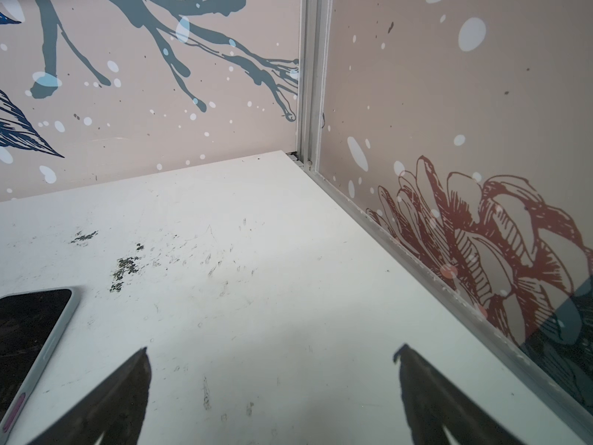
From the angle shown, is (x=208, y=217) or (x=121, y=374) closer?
(x=121, y=374)

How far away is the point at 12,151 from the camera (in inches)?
13.17

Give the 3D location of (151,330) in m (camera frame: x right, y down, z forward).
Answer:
(-0.128, 0.089, 0.210)

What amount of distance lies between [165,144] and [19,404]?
1.211 feet

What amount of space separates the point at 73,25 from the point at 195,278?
1.182ft

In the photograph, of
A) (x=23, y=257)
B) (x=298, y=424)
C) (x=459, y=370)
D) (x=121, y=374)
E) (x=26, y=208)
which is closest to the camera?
(x=121, y=374)

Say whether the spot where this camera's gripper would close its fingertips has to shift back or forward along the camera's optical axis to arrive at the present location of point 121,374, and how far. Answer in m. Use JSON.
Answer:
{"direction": "back", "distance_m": 0.021}

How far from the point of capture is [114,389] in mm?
70

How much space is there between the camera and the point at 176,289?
0.800 ft

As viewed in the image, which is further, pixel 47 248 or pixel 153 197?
pixel 153 197

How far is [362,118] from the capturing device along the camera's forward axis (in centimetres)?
38.5

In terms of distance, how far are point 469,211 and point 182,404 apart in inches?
12.11

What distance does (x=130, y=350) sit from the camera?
19.6 centimetres

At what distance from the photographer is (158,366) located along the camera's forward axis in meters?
0.19

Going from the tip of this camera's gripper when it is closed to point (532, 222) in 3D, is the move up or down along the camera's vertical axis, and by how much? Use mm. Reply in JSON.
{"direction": "up", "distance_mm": 50}

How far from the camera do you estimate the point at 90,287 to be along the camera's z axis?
23.9cm

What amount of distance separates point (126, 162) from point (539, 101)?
52.4 centimetres

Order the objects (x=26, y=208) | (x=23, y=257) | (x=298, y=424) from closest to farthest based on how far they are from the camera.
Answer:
(x=298, y=424)
(x=23, y=257)
(x=26, y=208)

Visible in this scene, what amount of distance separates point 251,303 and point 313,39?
16.33 inches

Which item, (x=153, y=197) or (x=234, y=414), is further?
(x=153, y=197)

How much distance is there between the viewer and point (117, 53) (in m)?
0.34

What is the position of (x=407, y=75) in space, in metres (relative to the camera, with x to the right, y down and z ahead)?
(0.125, -0.158, 0.298)

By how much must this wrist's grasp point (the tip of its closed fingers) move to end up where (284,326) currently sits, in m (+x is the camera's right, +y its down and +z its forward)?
(-0.004, 0.037, 0.127)

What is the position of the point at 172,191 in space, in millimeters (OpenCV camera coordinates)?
(-199, -47, 384)

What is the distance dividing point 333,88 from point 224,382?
16.82 inches

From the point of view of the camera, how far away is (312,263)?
0.28m

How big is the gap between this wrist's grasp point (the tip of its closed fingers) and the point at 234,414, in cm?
11.2
